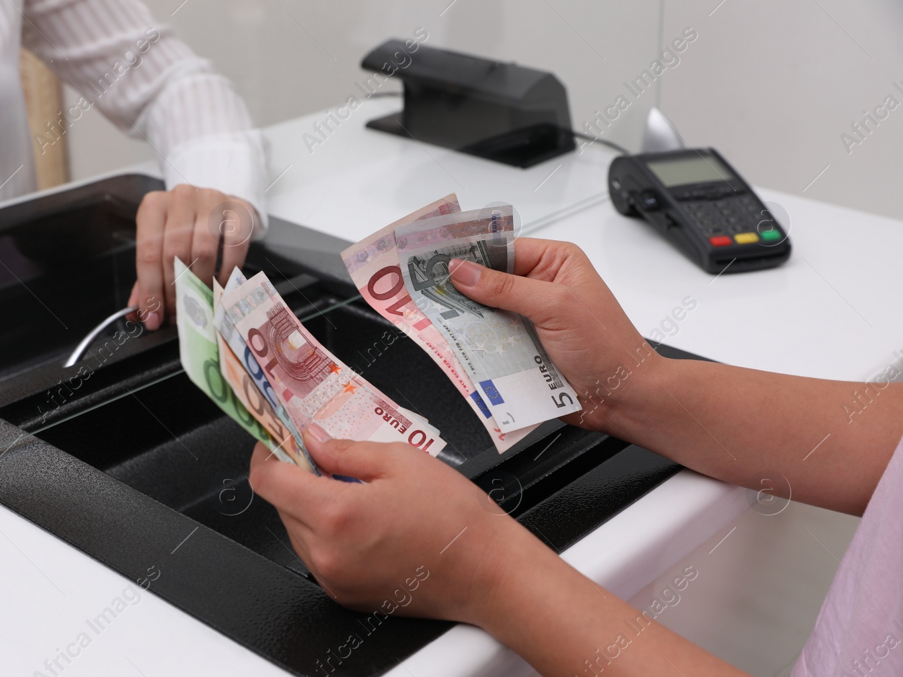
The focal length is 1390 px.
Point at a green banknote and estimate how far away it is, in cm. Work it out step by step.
Pixel: (207, 351)
Edges: (175, 260), (280, 456)
Size in pixels = sqrt((280 - 175)^2 + (456 - 260)^2) = 222 px
True size: about 11.0 cm
Depth = focal length * true size / size in pixels = 1390 * 11.0 / 222 = 68.9 cm
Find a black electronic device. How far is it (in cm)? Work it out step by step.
Pixel: (474, 104)
Edges: (362, 66), (573, 136)
Size in pixels = sqrt((573 - 362)^2 + (136 - 66)^2) = 222 px
True size: about 17.8 cm
Depth = focal length * true size / size in pixels = 1390 * 17.8 / 222 = 111.5 cm
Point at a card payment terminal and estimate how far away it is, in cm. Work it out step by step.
Pixel: (698, 208)
Edges: (615, 161), (787, 257)
Size in pixels = sqrt((787 - 615)^2 + (257 - 161)^2) = 197 px
True size: about 14.4 cm
Depth = focal length * true size / size in pixels = 1390 * 14.4 / 197 = 101.6 cm
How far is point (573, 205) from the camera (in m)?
1.094
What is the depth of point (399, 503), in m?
0.640
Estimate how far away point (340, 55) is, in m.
1.027
